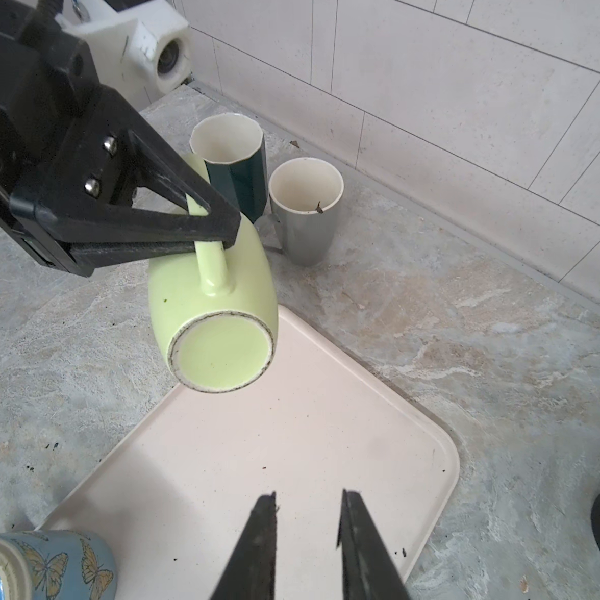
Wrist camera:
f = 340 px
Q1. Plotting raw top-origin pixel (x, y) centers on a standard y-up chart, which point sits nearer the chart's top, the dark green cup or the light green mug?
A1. the light green mug

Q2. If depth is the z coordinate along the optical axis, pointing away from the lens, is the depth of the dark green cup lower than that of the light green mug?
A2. no

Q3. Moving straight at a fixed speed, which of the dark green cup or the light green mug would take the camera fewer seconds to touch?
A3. the light green mug

